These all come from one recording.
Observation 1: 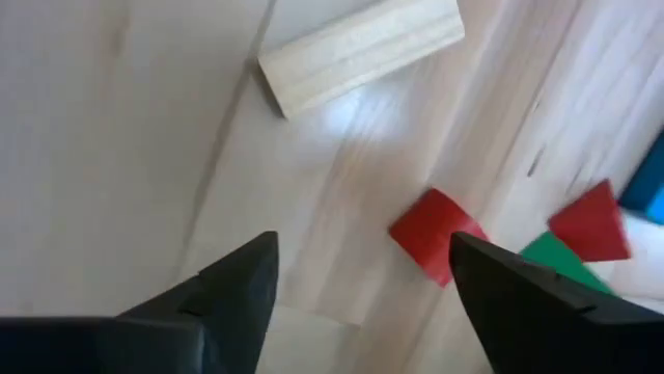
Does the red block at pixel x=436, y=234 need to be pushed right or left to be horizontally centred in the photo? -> Left
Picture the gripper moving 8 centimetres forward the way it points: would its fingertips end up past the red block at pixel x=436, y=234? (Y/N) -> Y
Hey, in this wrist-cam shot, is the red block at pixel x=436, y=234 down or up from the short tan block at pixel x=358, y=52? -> Down
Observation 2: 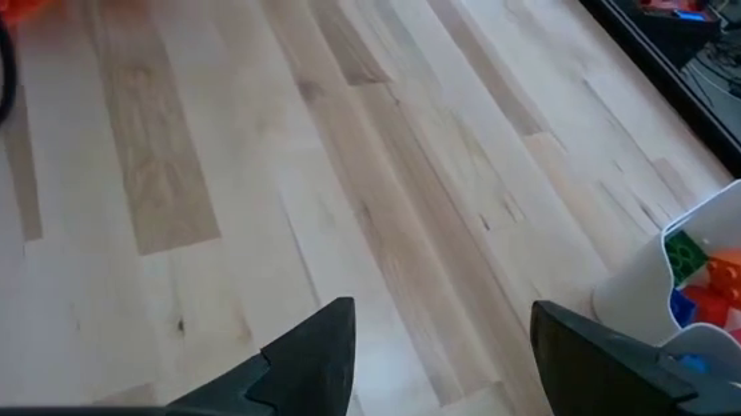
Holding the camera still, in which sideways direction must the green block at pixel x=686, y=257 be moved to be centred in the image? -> Left
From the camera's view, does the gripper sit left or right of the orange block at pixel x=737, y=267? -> Left
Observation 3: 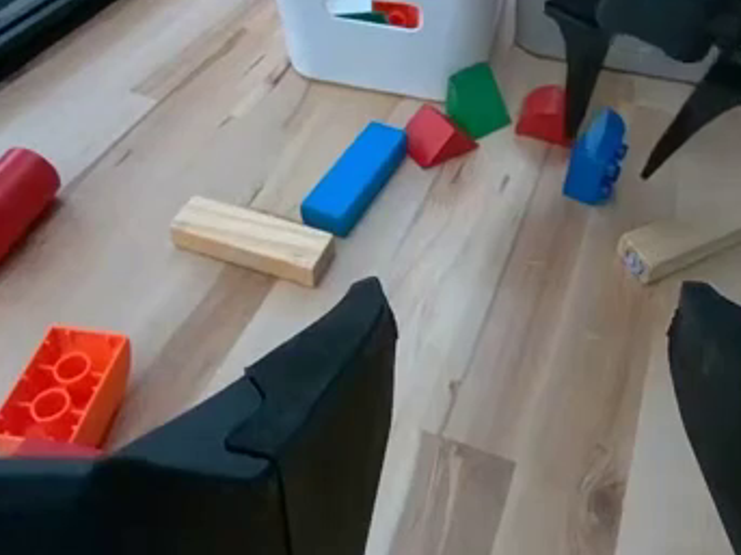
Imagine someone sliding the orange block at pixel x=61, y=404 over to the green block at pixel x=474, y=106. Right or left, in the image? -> Right
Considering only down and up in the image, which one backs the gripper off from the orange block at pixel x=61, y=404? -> Up
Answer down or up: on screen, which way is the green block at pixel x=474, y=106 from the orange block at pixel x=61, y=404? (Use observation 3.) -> Up
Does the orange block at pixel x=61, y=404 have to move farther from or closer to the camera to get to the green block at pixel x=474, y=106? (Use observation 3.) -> Farther
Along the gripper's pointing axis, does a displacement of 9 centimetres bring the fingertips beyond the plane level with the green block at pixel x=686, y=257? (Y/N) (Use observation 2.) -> N
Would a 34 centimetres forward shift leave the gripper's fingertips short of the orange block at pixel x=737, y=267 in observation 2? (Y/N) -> N
